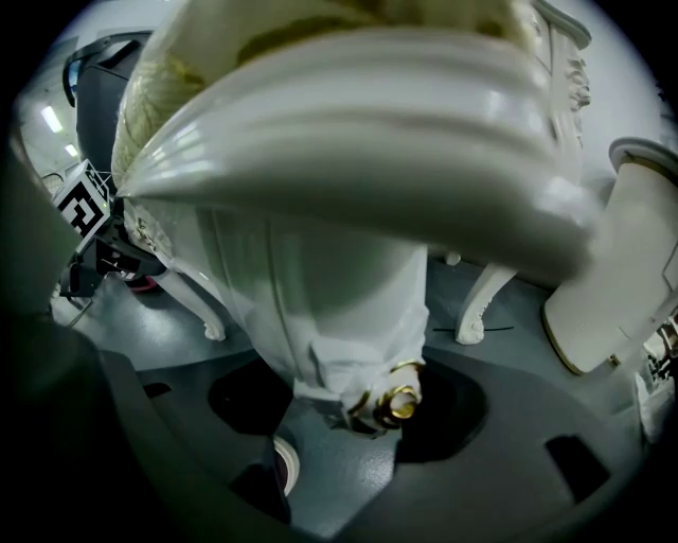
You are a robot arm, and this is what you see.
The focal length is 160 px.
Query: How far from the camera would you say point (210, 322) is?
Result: 30.3 cm
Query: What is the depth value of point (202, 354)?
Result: 31.4 cm
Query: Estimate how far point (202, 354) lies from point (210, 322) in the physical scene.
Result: 11.8 cm
